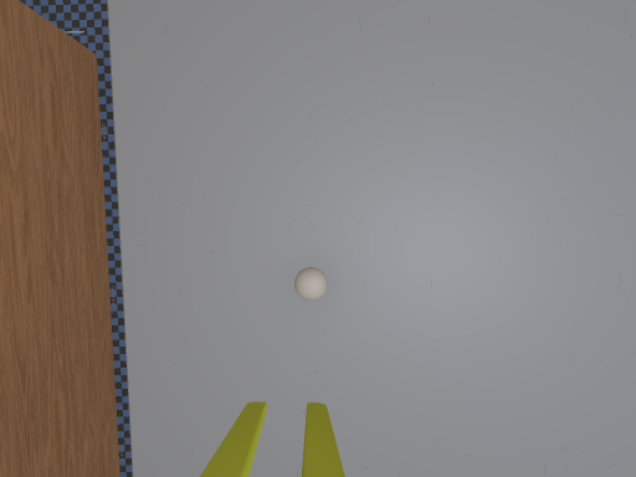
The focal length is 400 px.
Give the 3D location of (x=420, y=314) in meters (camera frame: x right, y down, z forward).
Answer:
(0.090, 0.067, 0.354)

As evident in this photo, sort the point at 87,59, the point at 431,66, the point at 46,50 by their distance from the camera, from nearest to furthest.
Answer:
the point at 431,66 < the point at 46,50 < the point at 87,59

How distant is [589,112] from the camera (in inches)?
13.43

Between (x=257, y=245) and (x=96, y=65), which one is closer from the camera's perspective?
(x=257, y=245)

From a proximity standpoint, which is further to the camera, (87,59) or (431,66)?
(87,59)

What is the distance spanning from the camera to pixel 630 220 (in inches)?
13.62

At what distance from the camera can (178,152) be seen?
34.9 cm

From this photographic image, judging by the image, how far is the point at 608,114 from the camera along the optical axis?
34.1 cm

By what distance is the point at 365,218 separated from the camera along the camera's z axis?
35.0 cm

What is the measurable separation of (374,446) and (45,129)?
79.4 cm

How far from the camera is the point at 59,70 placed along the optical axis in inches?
31.61

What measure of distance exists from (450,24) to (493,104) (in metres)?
0.08

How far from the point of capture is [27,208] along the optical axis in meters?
0.71

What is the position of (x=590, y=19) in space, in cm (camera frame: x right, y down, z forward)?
(22.8, -18.3, 33.7)

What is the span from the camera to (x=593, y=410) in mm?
356

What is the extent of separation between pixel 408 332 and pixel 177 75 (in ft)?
0.98

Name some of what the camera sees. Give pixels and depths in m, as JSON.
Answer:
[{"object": "ball", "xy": [311, 283], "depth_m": 0.326}]

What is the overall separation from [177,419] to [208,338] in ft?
0.26
